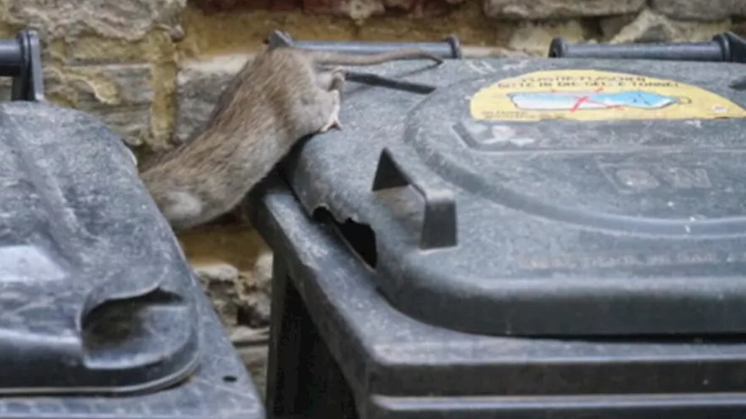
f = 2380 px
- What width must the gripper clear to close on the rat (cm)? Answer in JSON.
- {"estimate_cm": 8}
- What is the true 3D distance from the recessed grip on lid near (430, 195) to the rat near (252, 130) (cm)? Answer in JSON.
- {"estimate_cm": 55}
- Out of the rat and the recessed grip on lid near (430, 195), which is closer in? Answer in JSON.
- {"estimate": "recessed grip on lid"}
